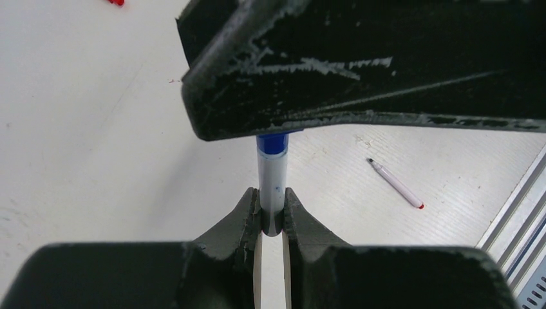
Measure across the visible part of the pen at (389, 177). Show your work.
Actual span ≈ 8.8 cm
Endpoints: (369, 158), (421, 208)
Span in pixels = √((421 - 369)² + (208 - 158)²) = 72 px
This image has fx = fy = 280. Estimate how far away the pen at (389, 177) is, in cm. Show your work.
Depth = focal length × actual span / span in pixels = 280 × 8.8 / 72 = 34.2 cm
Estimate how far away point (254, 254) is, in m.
0.09
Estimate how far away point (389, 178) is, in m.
0.32
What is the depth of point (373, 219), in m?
0.33
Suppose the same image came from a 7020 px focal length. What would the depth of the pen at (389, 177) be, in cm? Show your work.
Depth = focal length × actual span / span in pixels = 7020 × 8.8 / 72 = 858.0 cm
